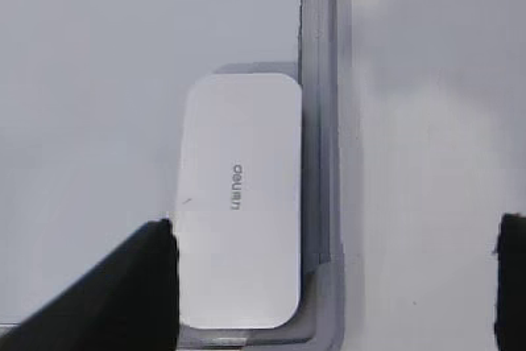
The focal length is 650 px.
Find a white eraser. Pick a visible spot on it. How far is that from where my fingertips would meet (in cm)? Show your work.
Where the fingertips would meet: pixel (334, 259), depth ≈ 12.1 cm
White eraser: pixel (236, 219), depth ≈ 31.0 cm
Forward = object depth - fingertip depth = 31.0 - 12.1 = 18.9 cm
Right of the fingertips ≈ -4.9 cm
Down from the fingertips ≈ 2.0 cm
Distance = √(forward² + right² + down²) = √(18.9² + (-4.9)² + 2.0²) = 19.6 cm
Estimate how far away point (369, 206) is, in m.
0.353
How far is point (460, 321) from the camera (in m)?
0.329
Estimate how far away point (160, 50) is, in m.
0.391
